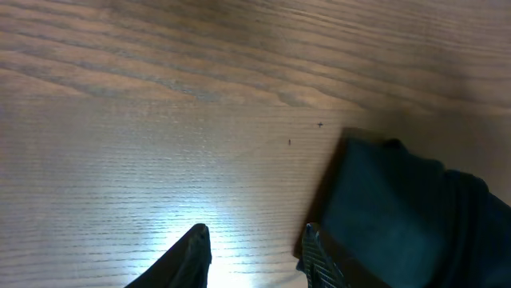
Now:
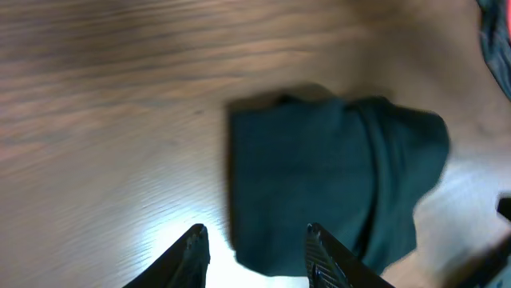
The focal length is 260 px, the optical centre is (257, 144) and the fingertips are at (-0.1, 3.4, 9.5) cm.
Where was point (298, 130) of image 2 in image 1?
[403, 177]
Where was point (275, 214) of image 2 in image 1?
[360, 244]
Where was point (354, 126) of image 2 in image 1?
[450, 193]
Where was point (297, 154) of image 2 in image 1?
[396, 198]
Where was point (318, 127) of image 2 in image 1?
[421, 182]
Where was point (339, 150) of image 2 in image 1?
[432, 209]
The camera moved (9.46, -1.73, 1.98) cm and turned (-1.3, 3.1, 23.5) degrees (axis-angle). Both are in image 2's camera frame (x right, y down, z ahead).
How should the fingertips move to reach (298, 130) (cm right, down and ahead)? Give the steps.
Same point in image 1: (403, 177)
Lens distortion: small
Corrected for the turn = (403, 177) rotated by (1.3, -3.1, -23.5) degrees = (385, 114)
Shift in x = 385 - 298 = 87 px
Pixels from centre = 385 - 257 = 128 px
Depth = (focal length * move right - pixels from centre * move ahead) / shift = (260 * 9.46 - 128 * 1.98) / 87 = (2459.6 - 253.44) / 87 = 2206.16 / 87 = 25.4 cm
Right of the camera = (x - centre x) * depth / focal length = (298 - 257) * 25.4 / 260 = 4.0 cm
Down from the camera = (y - centre y) * depth / focal length = (130 - 144) * 25.4 / 260 = -1.4 cm
Offset = (right, down, depth) - fingertips = (4.0, -1.4, 25.4) - (-0.1, 3.4, 9.5) = (4.1, -4.8, 15.9) cm
If I closed now, would that point be between the fingertips? no
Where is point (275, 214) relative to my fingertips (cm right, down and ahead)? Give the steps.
Same point in image 1: (360, 244)
Lens distortion: small
Corrected for the turn = (360, 244) rotated by (1.3, -3.1, -23.5) degrees = (373, 190)
Shift in x = 373 - 275 = 98 px
Pixels from centre = 373 - 257 = 116 px
Depth = (focal length * move right - pixels from centre * move ahead) / shift = (260 * 9.46 - 116 * 1.98) / 98 = (2459.6 - 229.68) / 98 = 2229.92 / 98 = 22.8 cm
Right of the camera = (x - centre x) * depth / focal length = (275 - 257) * 22.8 / 260 = 1.6 cm
Down from the camera = (y - centre y) * depth / focal length = (214 - 144) * 22.8 / 260 = 6.1 cm
Offset = (right, down, depth) - fingertips = (1.6, 6.1, 22.8) - (-0.1, 3.4, 9.5) = (1.7, 2.7, 13.3) cm
If I closed now, would that point be between the fingertips? no
